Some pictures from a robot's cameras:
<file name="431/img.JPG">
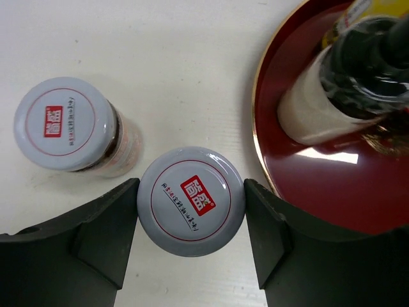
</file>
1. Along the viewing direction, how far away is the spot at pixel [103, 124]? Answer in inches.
6.2
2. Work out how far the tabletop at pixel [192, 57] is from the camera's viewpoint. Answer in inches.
10.4
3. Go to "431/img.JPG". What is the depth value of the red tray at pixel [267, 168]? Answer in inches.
8.8
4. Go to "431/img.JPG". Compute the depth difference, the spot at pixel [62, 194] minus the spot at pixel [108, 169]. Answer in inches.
2.0
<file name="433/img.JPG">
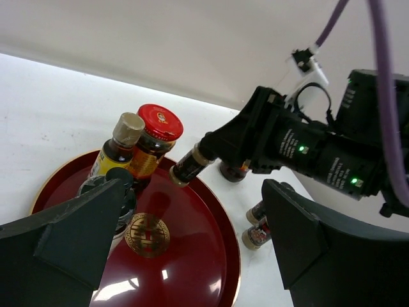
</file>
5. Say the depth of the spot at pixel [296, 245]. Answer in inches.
3.8
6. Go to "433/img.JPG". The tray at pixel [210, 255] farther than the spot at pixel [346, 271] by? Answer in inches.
13.1
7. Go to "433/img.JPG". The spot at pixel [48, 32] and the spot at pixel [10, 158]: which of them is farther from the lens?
spot at pixel [48, 32]
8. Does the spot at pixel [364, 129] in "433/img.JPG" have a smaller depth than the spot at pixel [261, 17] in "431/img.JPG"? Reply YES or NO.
YES
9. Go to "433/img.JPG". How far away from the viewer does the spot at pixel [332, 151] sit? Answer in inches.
9.6
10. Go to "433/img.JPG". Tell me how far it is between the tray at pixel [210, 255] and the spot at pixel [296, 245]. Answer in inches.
12.8
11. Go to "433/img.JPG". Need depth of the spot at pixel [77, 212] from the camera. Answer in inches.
3.8
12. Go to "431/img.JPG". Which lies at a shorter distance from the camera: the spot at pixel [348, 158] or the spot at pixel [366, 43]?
spot at pixel [366, 43]
